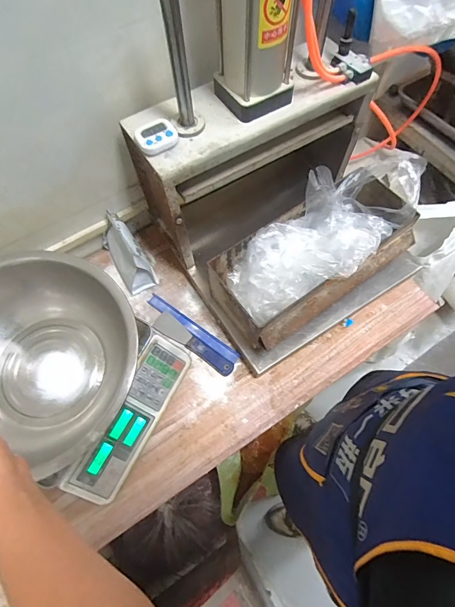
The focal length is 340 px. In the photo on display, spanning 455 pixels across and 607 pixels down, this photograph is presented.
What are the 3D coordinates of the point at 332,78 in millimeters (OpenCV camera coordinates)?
(199, -427, 643)

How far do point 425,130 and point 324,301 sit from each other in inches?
28.39

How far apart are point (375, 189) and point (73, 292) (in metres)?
0.687

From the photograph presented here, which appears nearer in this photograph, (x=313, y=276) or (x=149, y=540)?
(x=313, y=276)

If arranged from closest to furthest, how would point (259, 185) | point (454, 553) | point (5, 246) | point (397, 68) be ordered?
point (454, 553) < point (5, 246) < point (259, 185) < point (397, 68)

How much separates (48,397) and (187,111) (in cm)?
57.9

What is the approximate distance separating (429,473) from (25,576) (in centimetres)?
33.2

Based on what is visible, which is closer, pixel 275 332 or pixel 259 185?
pixel 275 332

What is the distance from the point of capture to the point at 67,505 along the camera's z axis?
25.76 inches

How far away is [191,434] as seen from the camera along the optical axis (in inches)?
28.11

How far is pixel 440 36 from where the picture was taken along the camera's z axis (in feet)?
2.409

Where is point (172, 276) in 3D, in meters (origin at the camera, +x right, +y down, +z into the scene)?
(-0.141, -0.070, 0.878)

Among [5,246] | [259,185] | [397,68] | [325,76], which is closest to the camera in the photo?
[325,76]

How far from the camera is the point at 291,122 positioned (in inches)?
24.85

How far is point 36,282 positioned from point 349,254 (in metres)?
0.578

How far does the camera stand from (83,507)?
660mm

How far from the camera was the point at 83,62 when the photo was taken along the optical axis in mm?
590

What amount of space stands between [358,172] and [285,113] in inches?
8.81

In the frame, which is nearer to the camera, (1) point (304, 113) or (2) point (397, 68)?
(1) point (304, 113)

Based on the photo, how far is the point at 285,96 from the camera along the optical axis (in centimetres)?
62.5

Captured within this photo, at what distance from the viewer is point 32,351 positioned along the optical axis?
668 mm

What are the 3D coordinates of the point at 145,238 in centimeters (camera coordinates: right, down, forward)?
(-22.5, -17.8, 93.3)

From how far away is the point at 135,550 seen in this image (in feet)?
3.620
